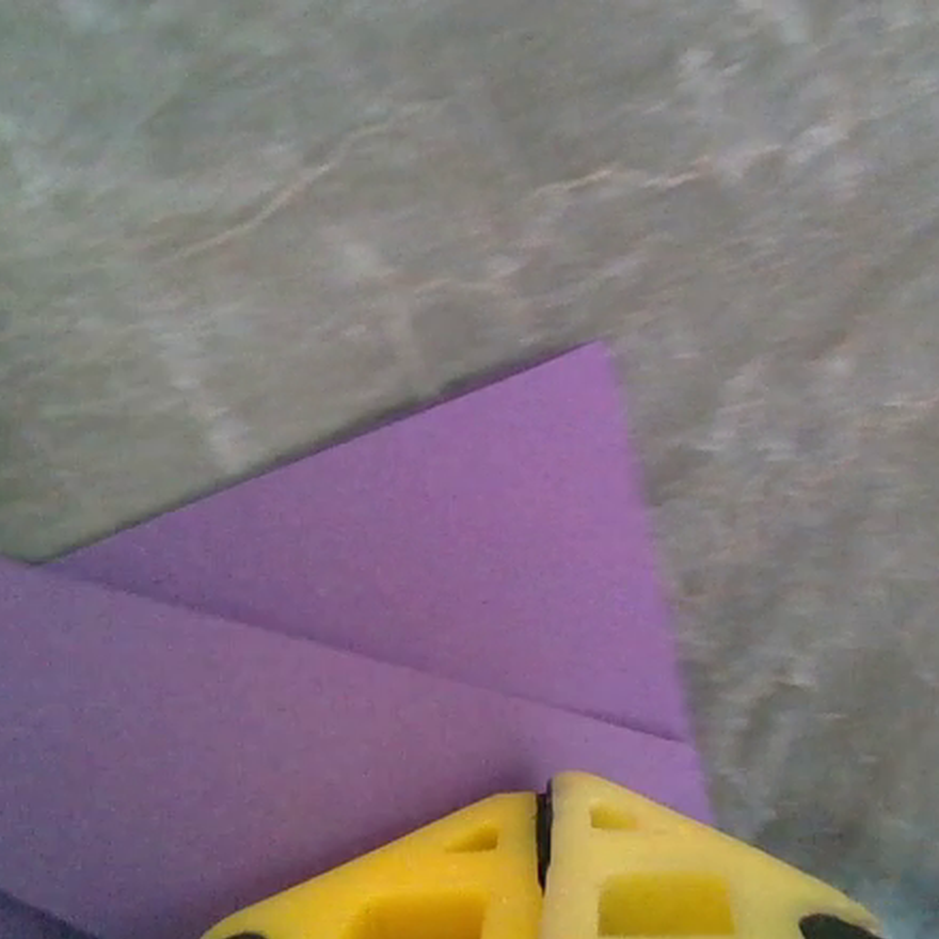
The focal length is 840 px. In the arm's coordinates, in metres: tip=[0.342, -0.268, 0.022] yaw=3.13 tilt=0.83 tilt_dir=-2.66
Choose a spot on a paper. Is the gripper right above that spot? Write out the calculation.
Paper: pixel (410, 577)
Where the gripper would land: (521, 807)
Error right in the picture ~ -0.015 m
Error up in the picture ~ 0.030 m
Picture right, in the arm's axes = (cos(yaw), sin(yaw)) = (cos(3.13), sin(3.13)) = (-1.000, 0.012)
Picture up, in the arm's axes = (-sin(yaw), cos(yaw)) = (-0.012, -1.000)
Move = error right * picture right + error up * picture up = -0.015 * (-1.000, 0.012) + 0.030 * (-0.012, -1.000) = (0.015, -0.030) m
Target = tip + move = (0.342, -0.268) + (0.015, -0.030) = (0.357, -0.298) m
Length of the move = sqrt(0.015**2 + (-0.030)**2) = 0.034 m
Lined up (within 0.02 m)? 0.034 >= 0.02, so no
